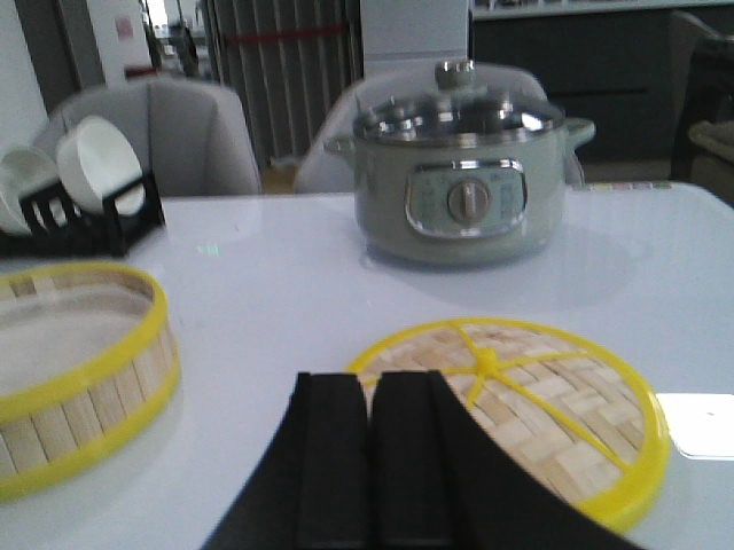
The spot at (131,276) appears at a camera distance of 51 cm.
Along the camera's viewing axis, the spot at (184,445) is 39 cm out.
Out of the spot at (382,473) and the spot at (446,159), the one further from the camera is the spot at (446,159).
The photo places the spot at (114,478) at a depth of 37 cm.
